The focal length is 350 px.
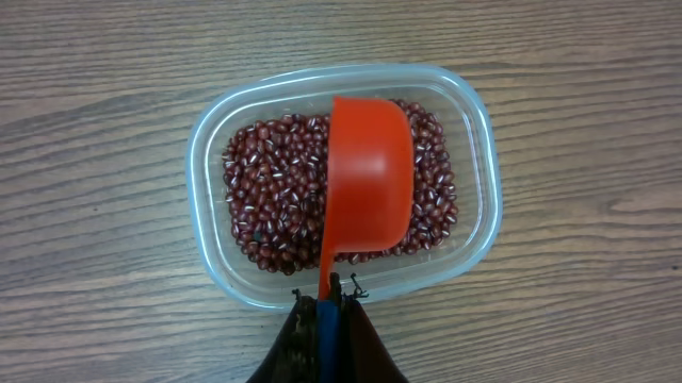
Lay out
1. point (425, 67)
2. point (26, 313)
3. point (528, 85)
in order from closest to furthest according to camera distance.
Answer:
point (425, 67) < point (26, 313) < point (528, 85)

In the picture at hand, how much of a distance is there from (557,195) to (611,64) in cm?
11.6

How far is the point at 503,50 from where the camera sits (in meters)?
0.265

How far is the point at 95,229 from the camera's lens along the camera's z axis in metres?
0.226

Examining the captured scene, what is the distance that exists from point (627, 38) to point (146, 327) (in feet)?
1.393

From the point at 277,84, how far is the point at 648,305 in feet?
1.102

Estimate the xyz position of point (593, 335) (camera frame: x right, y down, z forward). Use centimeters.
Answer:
(20.3, 11.6, 27.3)

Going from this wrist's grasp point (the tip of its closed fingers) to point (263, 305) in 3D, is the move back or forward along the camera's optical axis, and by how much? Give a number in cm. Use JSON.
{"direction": "forward", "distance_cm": 7.2}

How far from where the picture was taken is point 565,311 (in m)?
0.270

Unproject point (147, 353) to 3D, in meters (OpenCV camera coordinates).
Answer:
(-0.128, 0.110, 0.230)

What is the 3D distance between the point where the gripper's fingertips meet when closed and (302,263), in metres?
0.109

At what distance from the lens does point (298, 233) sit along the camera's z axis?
200 mm

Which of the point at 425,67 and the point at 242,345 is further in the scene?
the point at 242,345

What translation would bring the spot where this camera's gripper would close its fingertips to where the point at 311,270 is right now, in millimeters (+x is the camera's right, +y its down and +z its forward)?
(-15, 13, 110)

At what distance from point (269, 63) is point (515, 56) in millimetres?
187

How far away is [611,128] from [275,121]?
268mm

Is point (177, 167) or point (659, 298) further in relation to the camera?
point (659, 298)

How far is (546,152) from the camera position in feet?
0.881

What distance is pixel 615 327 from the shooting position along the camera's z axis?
0.275 m

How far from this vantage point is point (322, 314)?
0.080m

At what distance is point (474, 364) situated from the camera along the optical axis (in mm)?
259

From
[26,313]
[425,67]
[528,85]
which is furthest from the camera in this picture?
[528,85]

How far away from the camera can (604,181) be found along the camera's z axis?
275 millimetres

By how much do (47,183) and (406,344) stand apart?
0.879 feet

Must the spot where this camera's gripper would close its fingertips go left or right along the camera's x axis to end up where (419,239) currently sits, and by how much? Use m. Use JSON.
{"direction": "right", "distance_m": 0.048}

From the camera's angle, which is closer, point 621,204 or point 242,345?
point 242,345

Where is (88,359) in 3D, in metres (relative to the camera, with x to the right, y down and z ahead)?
(-0.164, 0.111, 0.225)
